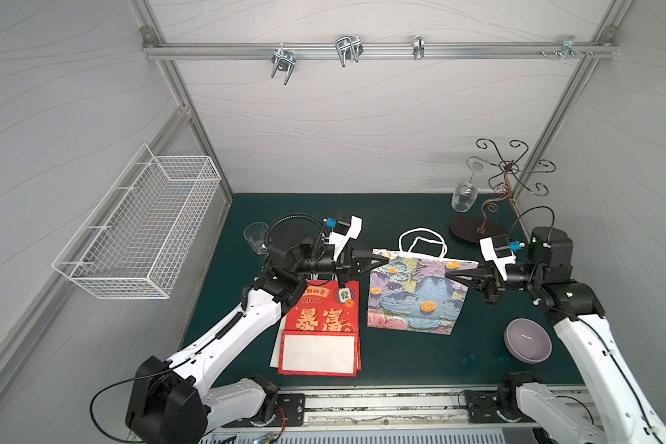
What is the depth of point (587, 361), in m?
0.45
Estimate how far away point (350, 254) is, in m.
0.59
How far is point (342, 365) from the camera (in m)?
0.80
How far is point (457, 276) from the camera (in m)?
0.61
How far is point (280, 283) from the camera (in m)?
0.57
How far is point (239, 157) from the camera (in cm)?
113.9
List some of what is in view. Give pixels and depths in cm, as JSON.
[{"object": "wine glass", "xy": [464, 195], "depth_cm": 96.6}, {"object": "pink bowl", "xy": [526, 340], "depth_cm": 84.6}]
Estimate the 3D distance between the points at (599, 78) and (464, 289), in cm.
75.2
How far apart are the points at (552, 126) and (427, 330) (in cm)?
80.1
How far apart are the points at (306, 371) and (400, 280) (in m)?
0.38
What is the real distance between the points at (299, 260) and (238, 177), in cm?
77.4
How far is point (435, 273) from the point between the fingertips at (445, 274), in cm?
2.2
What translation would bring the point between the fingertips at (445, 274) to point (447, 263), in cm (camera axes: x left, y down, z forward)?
0.5, -2.6, -3.0
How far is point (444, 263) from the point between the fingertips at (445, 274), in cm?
4.2
